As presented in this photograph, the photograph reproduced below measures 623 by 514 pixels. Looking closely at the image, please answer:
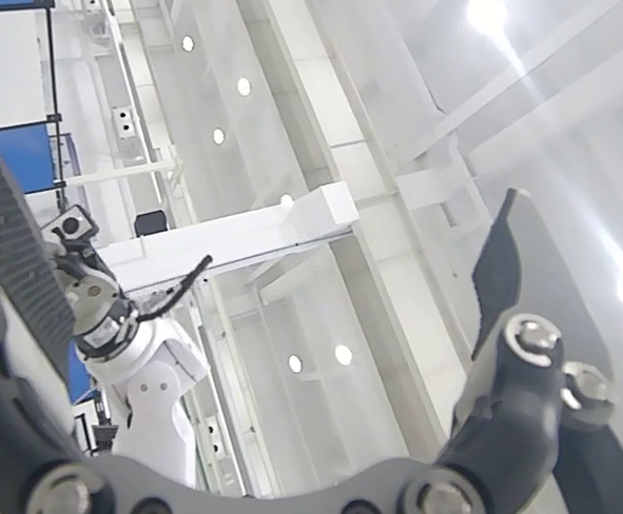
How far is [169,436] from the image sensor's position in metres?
0.528

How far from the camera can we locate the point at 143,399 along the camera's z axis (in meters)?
0.516

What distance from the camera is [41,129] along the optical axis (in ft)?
12.968

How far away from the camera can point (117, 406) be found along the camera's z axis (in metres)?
0.528

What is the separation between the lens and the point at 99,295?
438mm

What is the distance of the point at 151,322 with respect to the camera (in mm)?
498
